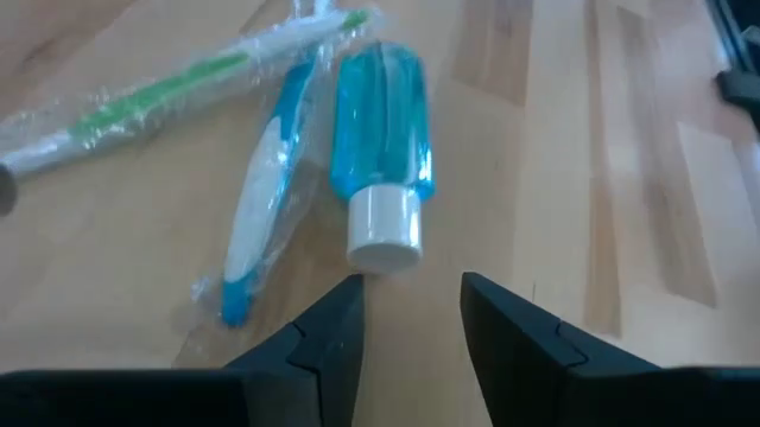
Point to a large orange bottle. No large orange bottle visible.
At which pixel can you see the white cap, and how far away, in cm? [385, 225], 10.8 cm
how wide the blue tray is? Not in view.
